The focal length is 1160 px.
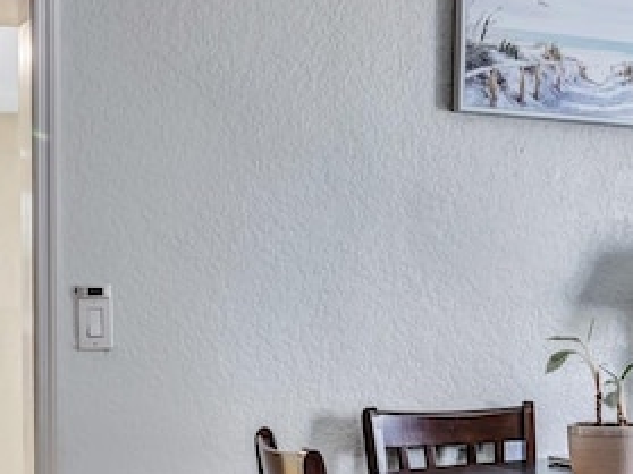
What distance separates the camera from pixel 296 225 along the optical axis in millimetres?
2710

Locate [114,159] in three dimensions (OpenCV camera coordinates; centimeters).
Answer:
(-44, -17, 260)

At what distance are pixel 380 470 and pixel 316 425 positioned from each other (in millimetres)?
234

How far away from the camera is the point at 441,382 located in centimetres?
279

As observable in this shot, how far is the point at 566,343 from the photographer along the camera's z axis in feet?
9.43

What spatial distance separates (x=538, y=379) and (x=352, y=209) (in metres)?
0.64

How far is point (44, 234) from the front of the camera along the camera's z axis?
254 centimetres

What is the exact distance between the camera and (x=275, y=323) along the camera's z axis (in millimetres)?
2676

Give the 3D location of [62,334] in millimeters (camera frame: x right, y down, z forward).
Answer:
(-548, 212, 2525)

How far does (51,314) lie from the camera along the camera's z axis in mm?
2519

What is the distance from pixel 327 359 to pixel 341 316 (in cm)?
11

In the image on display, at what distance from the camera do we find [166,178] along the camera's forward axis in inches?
104

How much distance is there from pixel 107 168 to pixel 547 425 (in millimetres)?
1236

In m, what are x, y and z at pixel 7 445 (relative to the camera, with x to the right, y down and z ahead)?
(-1.28, 0.87, 4.82)

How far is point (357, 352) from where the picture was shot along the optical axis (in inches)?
107

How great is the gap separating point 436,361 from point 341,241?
375 mm

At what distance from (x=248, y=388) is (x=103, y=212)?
51cm

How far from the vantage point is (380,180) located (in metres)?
2.78
